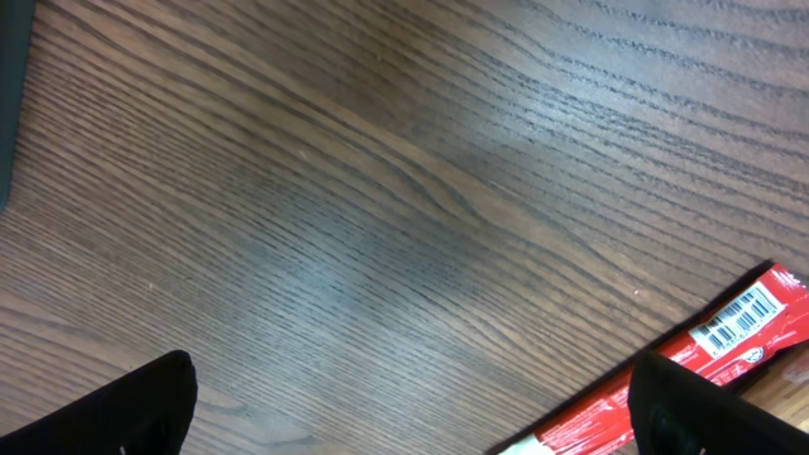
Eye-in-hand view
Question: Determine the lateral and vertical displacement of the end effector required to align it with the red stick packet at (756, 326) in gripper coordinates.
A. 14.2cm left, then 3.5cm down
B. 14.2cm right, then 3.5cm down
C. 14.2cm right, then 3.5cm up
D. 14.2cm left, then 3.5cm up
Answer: B

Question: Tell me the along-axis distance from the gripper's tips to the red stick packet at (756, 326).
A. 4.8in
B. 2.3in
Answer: B

